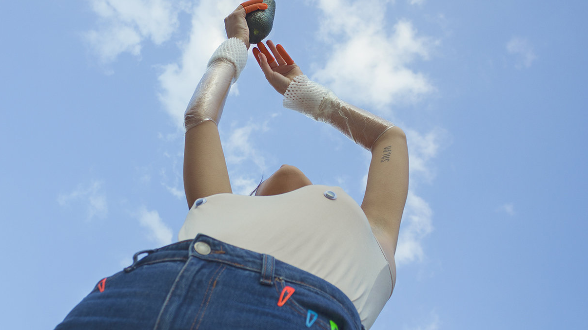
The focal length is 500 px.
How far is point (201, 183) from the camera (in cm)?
95.6
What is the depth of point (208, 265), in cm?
68.0
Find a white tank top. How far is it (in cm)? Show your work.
Pixel: (303, 238)
Edges: (193, 205), (389, 270)
Size in pixels = √((389 - 193)² + (270 - 205)²) = 206 px
Actual size ≈ 34.0 cm
Distance = focal length × actual size / size in pixels = 500 × 34.0 / 206 = 82.5 cm
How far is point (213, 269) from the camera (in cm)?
67.7
